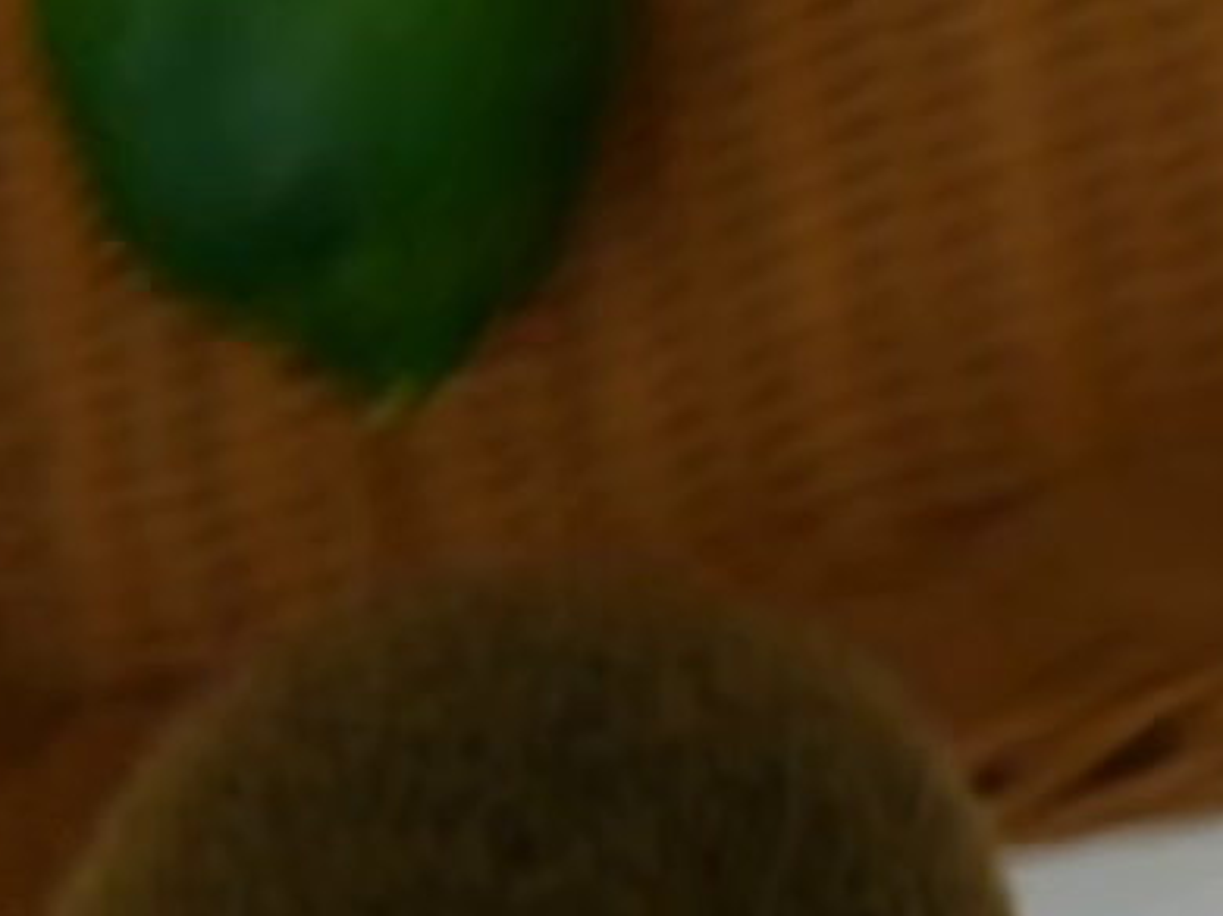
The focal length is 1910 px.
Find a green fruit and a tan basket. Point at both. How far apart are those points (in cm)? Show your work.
Green fruit: pixel (337, 136), depth ≈ 22.2 cm
Tan basket: pixel (998, 318), depth ≈ 24.0 cm
Difference across the image ≈ 8.3 cm
Depth difference = 24.0 - 22.2 = 1.8 cm
Distance = √(difference across the image² + depth difference²) = √(8.3² + 1.8²) = 8.5 cm
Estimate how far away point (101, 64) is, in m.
0.23
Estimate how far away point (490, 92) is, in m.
0.22
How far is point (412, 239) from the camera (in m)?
0.23
